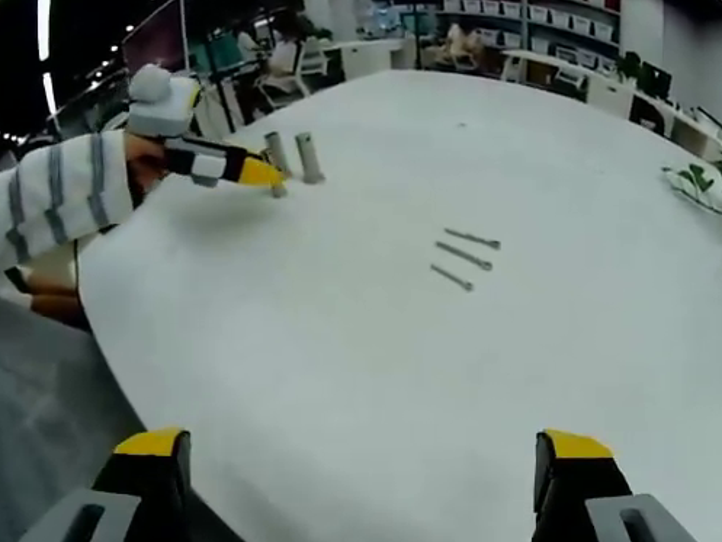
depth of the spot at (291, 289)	24.5 cm.
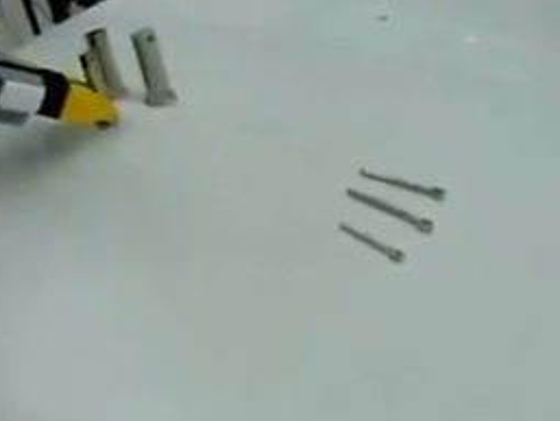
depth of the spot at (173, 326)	20.2 cm.
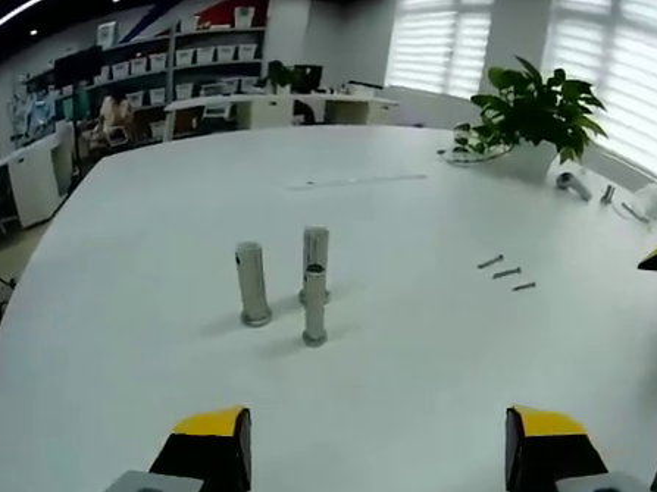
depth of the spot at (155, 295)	25.7 cm.
